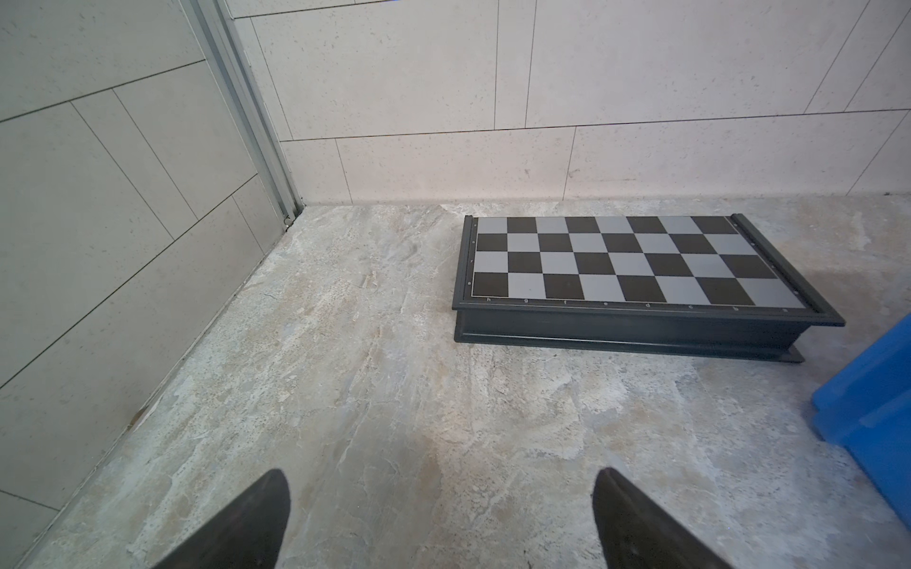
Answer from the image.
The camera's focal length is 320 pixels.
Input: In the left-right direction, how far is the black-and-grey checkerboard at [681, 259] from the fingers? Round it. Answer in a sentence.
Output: Lining my fingers up with the black-and-grey checkerboard at [681, 259] takes a sideways move of 0.18 m to the right.
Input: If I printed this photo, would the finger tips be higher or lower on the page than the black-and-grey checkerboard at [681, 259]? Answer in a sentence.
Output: In the photo, the finger tips appear lower than the black-and-grey checkerboard at [681, 259].
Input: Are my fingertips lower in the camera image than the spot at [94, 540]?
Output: No.
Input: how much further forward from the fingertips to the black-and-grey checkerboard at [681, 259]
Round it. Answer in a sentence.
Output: In the pointing direction, the distance still to close between the jaws and the black-and-grey checkerboard at [681, 259] is 0.17 m.
